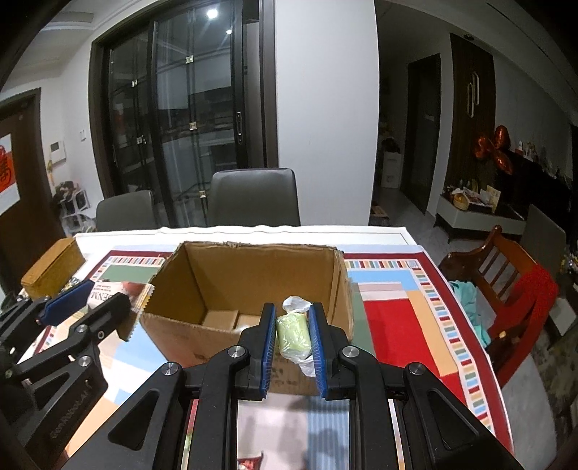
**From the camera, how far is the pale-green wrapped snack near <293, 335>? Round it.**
0.11 meters

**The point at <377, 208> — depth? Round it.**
2.02 meters

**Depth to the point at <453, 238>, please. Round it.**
1.91 meters

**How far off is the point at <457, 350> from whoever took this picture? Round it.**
0.28 meters

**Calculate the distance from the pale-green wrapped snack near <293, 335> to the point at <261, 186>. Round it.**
0.83 meters

